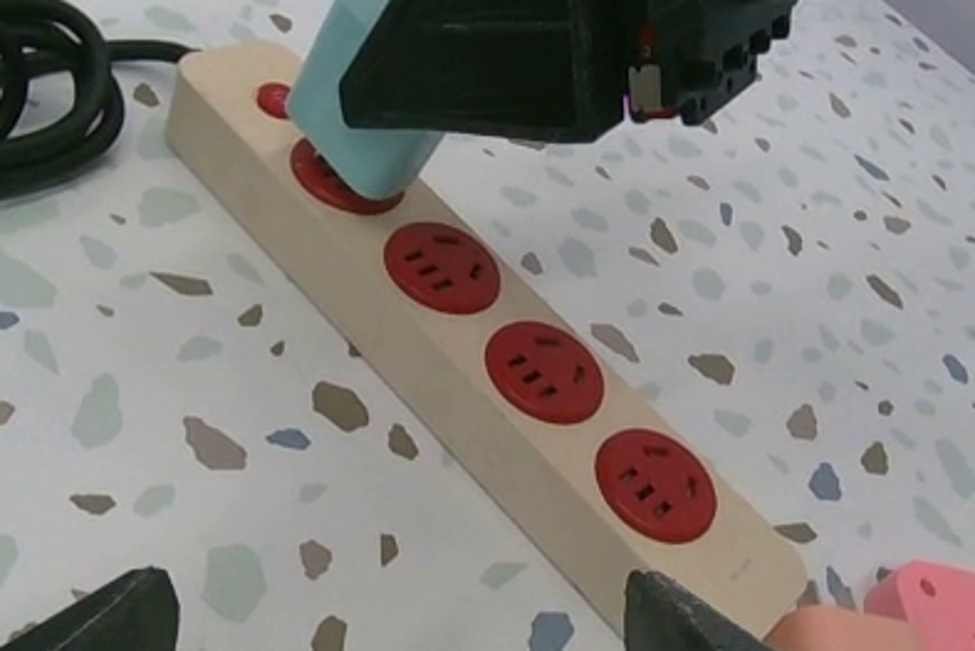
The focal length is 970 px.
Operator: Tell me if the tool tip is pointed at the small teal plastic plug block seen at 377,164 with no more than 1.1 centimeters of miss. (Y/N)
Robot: N
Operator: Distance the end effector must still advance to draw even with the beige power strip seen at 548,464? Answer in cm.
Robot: ~8.8 centimeters
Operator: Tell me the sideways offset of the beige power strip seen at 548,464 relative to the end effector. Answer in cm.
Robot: right: 3.5 centimeters
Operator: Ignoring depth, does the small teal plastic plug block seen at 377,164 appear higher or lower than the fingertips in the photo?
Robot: higher
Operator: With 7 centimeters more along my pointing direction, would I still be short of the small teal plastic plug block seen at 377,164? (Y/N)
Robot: Y
